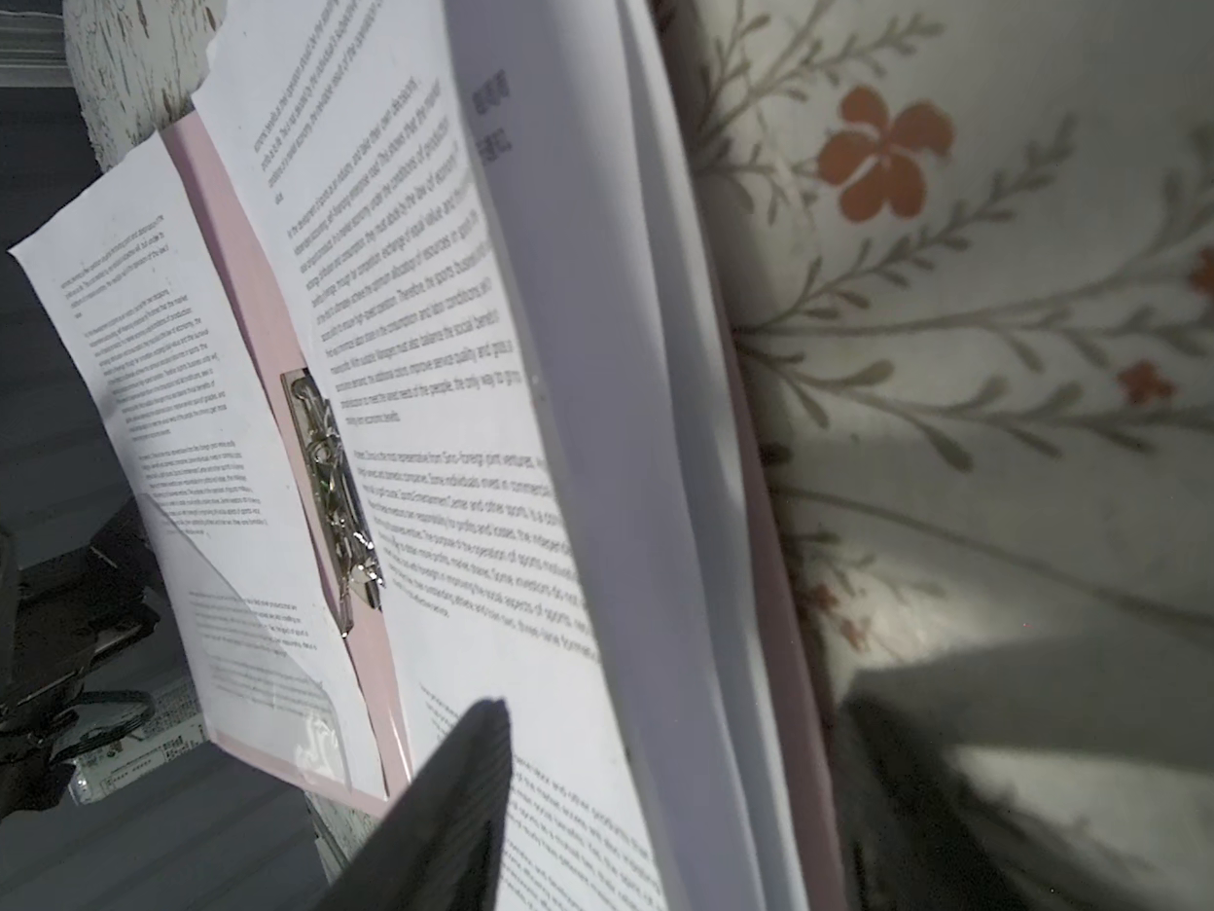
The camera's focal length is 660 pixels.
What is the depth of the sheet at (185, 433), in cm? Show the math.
Physical size ≈ 31.0 cm
Edge pixels: (86, 192), (334, 792)
Apparent size = √((334 − 86)² + (792 − 192)²) = 649 px
Depth = focal length × physical size ÷ apparent size = 660 × 31.0 ÷ 649 = 31.5 cm
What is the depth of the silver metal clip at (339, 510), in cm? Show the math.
Physical size ≈ 7.8 cm
Edge pixels: (307, 370), (357, 587)
Apparent size = √((357 − 307)² + (587 − 370)²) = 223 px
Depth = focal length × physical size ÷ apparent size = 660 × 7.8 ÷ 223 = 23.1 cm
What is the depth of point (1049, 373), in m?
0.064
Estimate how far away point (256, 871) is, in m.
0.687
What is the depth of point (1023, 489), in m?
0.069
